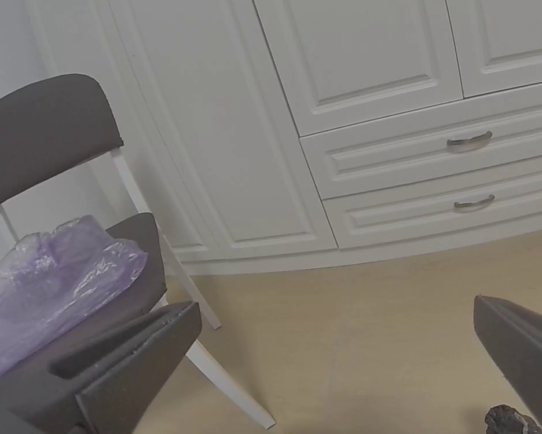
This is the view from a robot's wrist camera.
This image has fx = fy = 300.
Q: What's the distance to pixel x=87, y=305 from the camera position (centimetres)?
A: 37.7 centimetres
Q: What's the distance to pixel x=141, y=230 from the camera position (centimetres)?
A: 60.1 centimetres
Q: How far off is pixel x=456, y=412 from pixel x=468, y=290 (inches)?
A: 12.2 inches
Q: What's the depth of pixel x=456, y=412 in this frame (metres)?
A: 0.464 metres
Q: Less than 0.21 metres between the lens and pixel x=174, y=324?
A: yep
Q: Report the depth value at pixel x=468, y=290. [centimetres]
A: 65.7 centimetres
